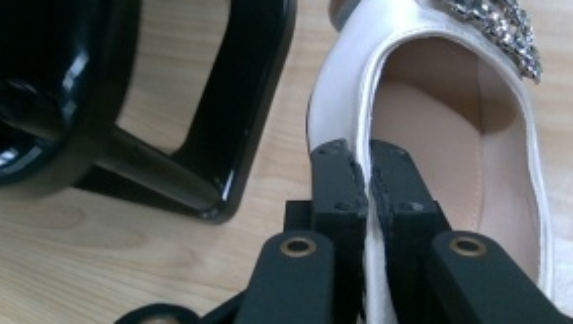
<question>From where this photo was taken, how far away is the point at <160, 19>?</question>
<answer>Roughly 30.9 centimetres from the viewpoint.</answer>
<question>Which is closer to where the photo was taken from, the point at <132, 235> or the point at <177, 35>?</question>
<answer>Going with the point at <132, 235>.</answer>
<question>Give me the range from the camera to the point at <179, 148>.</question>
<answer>Roughly 24.7 centimetres.</answer>
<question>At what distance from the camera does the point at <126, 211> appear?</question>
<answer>Depth: 26.2 centimetres.</answer>
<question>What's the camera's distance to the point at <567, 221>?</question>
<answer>It's roughly 17.3 centimetres from the lens.</answer>
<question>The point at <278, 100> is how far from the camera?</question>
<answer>Its depth is about 24.8 centimetres.</answer>
